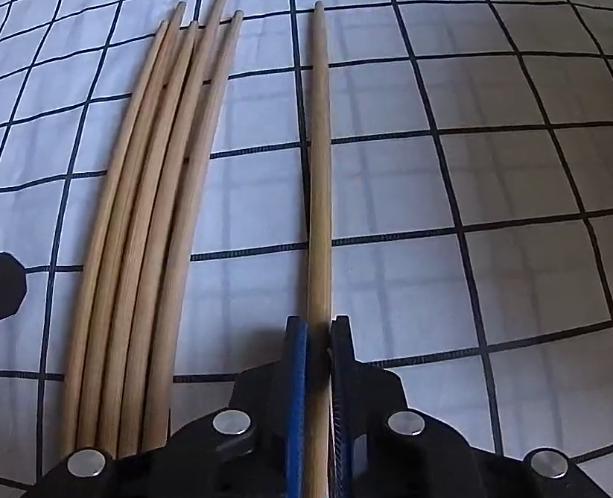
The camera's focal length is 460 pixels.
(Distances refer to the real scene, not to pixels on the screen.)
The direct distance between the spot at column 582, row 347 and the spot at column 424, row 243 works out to 2.4 inches.
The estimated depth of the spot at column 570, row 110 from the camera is 6.1 inches.
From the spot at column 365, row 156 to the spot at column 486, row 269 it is 2.2 inches.
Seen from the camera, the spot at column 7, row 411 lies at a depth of 5.0 inches.
